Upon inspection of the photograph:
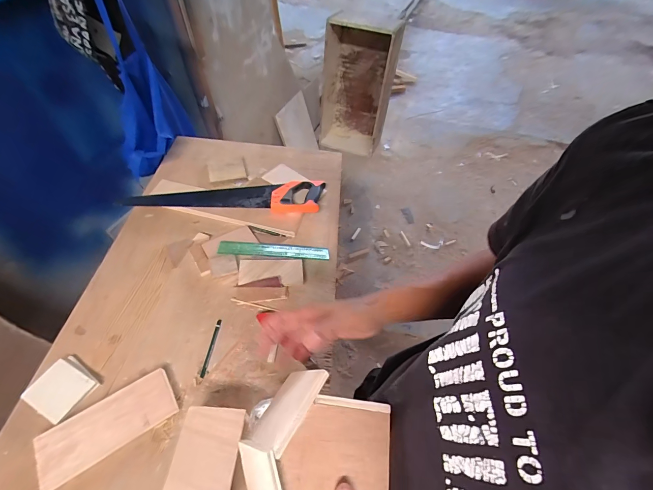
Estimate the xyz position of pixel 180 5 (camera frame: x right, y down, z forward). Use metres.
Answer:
(-0.446, -0.731, 0.972)

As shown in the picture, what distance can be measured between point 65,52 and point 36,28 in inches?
2.35

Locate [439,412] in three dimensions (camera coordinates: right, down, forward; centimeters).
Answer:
(10.0, 14.8, 28.1)

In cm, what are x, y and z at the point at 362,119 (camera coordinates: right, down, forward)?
(26.1, -89.9, 228.4)

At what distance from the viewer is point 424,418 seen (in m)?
0.295

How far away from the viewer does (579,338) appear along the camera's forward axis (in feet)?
0.612

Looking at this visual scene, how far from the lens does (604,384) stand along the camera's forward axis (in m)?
0.167

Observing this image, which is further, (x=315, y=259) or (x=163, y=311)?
(x=315, y=259)

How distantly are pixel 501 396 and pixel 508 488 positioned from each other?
0.175 feet

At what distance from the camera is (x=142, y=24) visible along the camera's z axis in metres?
0.953

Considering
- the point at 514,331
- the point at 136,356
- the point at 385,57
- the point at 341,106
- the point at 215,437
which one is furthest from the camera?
the point at 341,106

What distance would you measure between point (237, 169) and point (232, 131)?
2.798ft

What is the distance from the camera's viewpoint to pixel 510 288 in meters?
0.253

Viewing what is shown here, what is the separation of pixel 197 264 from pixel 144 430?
326 millimetres

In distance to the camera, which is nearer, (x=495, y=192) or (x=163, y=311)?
(x=163, y=311)

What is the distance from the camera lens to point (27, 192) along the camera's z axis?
0.807 metres

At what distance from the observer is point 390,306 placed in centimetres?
40.6

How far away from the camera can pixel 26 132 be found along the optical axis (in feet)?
2.524

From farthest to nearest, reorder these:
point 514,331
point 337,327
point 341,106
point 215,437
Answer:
point 341,106, point 215,437, point 337,327, point 514,331

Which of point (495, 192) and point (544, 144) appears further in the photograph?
point (544, 144)

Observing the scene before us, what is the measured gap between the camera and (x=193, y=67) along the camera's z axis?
1.120m

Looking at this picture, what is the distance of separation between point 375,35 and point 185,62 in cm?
111.1

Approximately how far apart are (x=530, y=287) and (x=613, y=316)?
5.8 centimetres
